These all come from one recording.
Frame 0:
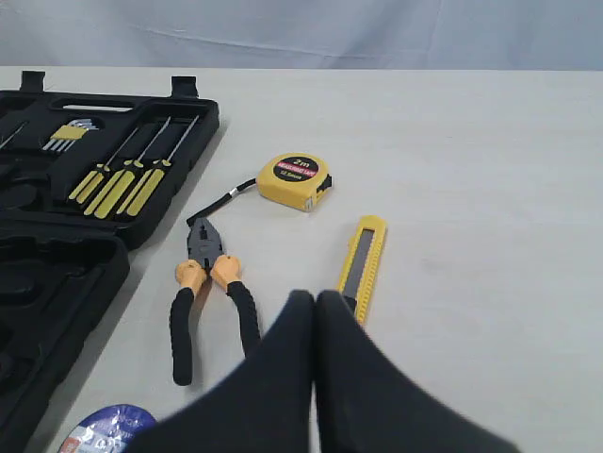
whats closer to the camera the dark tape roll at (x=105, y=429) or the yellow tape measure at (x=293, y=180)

That's the dark tape roll.

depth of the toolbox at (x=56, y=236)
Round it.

The camera is 34 centimeters from the toolbox at (x=56, y=236).

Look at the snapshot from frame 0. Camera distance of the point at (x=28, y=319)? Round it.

Depth: 31 centimeters.

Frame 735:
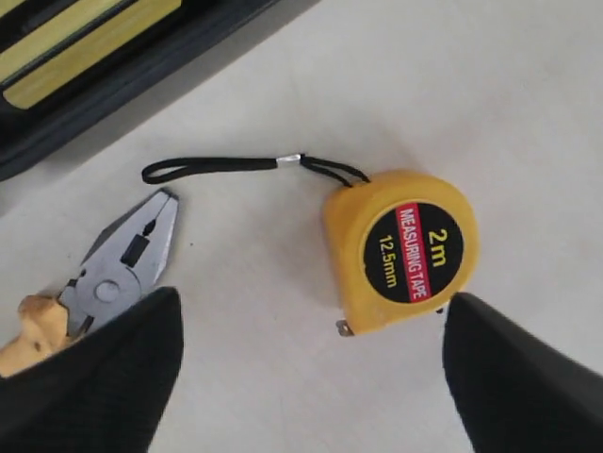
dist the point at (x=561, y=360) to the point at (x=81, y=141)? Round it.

Around 16 centimeters.

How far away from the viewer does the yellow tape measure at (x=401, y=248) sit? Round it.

Looks like 18 centimeters.

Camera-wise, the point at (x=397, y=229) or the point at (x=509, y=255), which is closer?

the point at (x=397, y=229)

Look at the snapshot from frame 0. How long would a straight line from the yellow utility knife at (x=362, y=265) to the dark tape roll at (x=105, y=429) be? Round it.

19 centimeters or so.

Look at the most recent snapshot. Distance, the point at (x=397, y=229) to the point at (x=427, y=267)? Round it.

I'd say 2 centimeters.

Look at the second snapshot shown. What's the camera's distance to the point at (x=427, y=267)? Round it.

Roughly 18 centimeters.

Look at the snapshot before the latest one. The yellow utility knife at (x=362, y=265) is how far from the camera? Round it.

I'd say 34 centimeters.

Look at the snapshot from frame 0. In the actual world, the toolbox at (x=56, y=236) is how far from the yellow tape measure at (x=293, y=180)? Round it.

Roughly 19 centimeters in a straight line.

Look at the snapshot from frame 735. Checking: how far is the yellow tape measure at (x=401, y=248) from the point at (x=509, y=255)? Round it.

Approximately 7 centimeters.

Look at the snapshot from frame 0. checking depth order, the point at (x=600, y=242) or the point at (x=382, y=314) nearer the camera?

It's the point at (x=382, y=314).

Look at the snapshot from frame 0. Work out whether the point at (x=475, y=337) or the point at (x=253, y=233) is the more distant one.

The point at (x=253, y=233) is the farther one.

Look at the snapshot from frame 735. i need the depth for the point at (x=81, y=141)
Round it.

17 centimeters or so.

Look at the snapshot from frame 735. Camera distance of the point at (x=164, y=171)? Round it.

It's 17 centimeters away.

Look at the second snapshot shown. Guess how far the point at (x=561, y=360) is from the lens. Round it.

About 8 centimeters.

